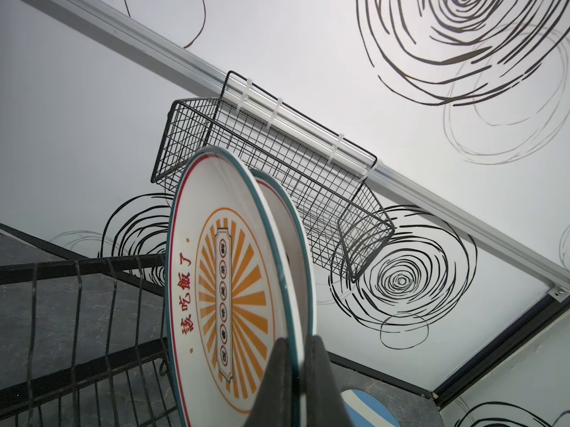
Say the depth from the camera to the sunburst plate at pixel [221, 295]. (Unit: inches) approximately 6.6in
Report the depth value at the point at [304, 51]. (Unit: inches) approximately 14.2in
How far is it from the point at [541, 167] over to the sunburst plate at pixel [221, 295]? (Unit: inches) approximately 22.3in
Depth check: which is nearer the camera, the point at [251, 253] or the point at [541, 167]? the point at [251, 253]
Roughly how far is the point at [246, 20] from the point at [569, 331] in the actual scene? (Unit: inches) approximately 32.4in
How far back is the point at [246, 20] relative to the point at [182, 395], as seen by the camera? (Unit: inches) approximately 7.1in
